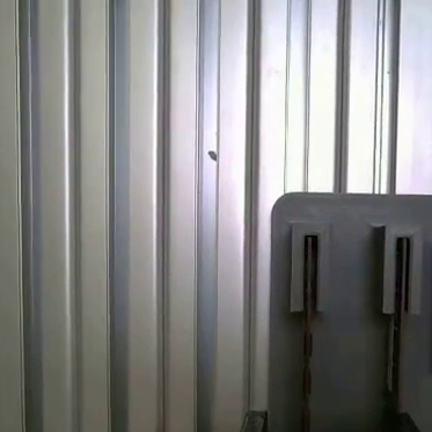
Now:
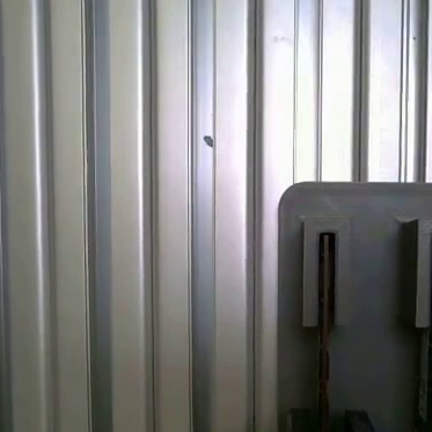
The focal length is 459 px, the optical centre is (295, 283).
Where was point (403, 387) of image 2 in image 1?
[375, 365]
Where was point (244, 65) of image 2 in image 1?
[243, 92]
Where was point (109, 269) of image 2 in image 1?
[127, 264]
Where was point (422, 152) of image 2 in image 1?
[392, 168]
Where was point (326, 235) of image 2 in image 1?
[309, 237]
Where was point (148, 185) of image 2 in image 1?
[161, 194]
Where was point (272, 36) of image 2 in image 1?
[267, 69]
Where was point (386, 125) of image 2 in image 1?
[362, 145]
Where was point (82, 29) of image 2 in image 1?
[105, 60]
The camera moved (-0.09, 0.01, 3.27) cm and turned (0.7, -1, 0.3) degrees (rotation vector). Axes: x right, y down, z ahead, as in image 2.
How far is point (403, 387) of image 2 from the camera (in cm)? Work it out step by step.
Same point in image 1: (375, 365)
Lens distortion: small
With the camera's turn undone = (375, 365) rotated by (-0.7, 1, -0.3) degrees = (384, 371)
Disparity in x = 384 - 403 = -19 px
Pixels from centre = 384 - 295 = 89 px
Depth = (focal length * move right - pixels from centre * move ahead) / disparity = (459 * (-0.09) - 89 * 3.27) / (-19) = (-41.31 - 291.03) / (-19) = -332.34 / (-19) = 17.5 cm
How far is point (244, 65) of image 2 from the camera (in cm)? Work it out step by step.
Same point in image 1: (243, 92)
Lens distortion: small
With the camera's turn undone = (243, 92) rotated by (-0.7, 1, -0.3) degrees = (250, 99)
Disparity in y = 99 - 65 = 34 px
Pixels from centre = 99 - 283 = -184 px
Depth = (focal length * move down - pixels from centre * move ahead) / disparity = (459 * 0.01 - (-184) * 3.27) / 34 = (4.59 - (-601.68)) / 34 = 606.27 / 34 = 17.8 cm
